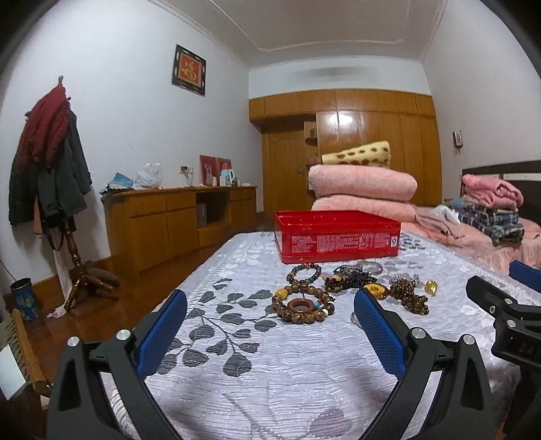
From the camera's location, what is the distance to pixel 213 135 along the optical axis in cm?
272.5

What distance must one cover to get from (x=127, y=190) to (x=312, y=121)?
3415 mm

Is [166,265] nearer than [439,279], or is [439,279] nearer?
[439,279]

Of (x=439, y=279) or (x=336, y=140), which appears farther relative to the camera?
(x=336, y=140)

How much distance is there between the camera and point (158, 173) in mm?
1574

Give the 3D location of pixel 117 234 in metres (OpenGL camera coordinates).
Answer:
(-1.227, -0.030, -1.337)

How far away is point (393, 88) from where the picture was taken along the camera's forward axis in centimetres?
258.7

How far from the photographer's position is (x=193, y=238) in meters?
1.89

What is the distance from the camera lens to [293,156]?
12.908 ft

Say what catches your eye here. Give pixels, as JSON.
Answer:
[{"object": "wooden bead bracelet", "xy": [303, 306]}]

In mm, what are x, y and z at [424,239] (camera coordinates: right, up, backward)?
(423, -25, -459)

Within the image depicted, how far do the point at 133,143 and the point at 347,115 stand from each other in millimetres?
3212

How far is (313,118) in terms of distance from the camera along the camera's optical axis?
3410mm

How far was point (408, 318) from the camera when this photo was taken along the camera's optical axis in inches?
6.62

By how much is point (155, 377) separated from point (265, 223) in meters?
3.44

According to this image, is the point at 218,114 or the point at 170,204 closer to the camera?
the point at 170,204

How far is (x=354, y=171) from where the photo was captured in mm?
1052

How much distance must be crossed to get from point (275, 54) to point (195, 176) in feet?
9.29
